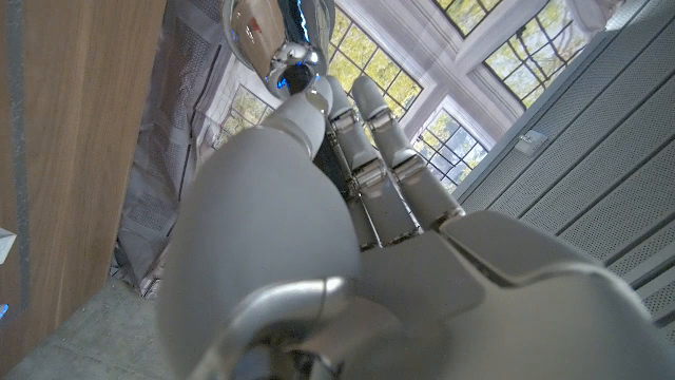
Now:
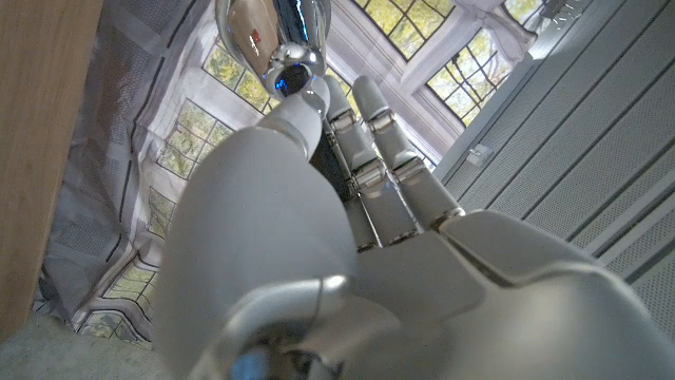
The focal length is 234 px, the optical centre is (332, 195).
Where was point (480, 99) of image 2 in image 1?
[546, 77]
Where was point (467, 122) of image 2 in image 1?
[528, 104]
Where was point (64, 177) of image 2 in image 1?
[134, 160]
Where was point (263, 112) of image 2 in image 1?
hidden
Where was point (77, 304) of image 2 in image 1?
[144, 272]
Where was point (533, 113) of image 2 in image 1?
[602, 93]
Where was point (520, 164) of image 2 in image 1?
[582, 152]
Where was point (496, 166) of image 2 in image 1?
[551, 154]
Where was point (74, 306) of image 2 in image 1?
[142, 274]
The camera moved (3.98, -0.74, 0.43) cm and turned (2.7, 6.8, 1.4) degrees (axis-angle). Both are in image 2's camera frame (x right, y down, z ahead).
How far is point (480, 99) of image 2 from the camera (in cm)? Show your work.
In image 1: (546, 77)
Lens distortion: small, but non-square pixels can throw off triangulation
Estimated depth ≈ 59.7 cm
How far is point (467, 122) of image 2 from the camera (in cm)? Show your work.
In image 1: (528, 104)
Lens distortion: small, but non-square pixels can throw off triangulation
Estimated depth ≈ 61.8 cm
